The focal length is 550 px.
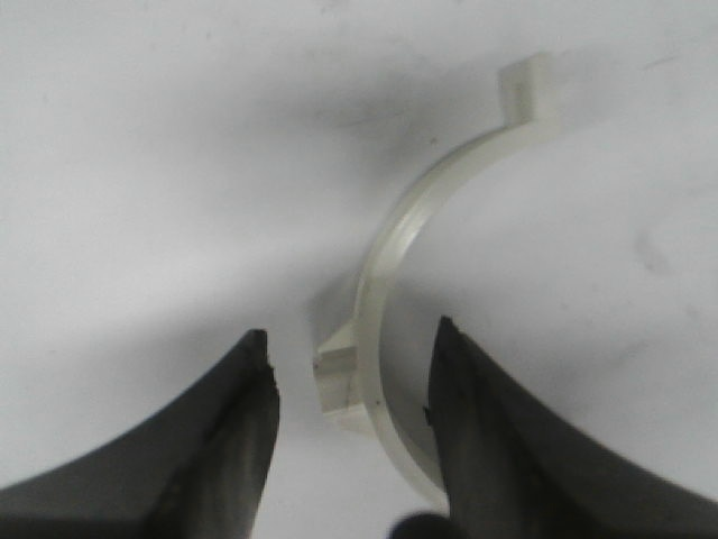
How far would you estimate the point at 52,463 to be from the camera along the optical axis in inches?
6.19

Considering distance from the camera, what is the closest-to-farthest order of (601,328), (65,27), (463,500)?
(463,500)
(65,27)
(601,328)

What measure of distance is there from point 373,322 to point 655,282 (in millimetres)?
87

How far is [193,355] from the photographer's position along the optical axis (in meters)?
0.156

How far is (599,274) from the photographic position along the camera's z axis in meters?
0.161

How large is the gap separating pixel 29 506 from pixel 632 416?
0.533ft

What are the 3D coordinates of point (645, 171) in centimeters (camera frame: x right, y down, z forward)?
(8.1, -2.1, 15.7)

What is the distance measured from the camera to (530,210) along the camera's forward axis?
156 millimetres

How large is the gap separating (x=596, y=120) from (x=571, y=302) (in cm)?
5.2

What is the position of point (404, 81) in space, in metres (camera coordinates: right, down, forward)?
(0.012, -0.044, 0.148)

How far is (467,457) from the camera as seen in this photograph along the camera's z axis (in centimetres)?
10.1

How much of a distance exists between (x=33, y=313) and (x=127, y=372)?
0.097ft

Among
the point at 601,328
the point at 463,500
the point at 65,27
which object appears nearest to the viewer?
the point at 463,500

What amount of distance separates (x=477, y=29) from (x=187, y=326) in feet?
0.370

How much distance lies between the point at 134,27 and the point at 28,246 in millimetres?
64

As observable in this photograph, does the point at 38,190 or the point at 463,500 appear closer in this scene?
the point at 463,500

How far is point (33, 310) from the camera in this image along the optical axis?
151 mm

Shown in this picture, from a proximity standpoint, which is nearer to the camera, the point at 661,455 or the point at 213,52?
the point at 213,52

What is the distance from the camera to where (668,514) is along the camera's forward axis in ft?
0.203

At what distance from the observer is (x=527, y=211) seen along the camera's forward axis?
0.156m

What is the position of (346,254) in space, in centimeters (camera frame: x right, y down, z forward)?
(-0.4, 0.3, 15.4)

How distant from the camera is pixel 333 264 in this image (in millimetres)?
155

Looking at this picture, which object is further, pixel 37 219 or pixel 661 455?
pixel 661 455
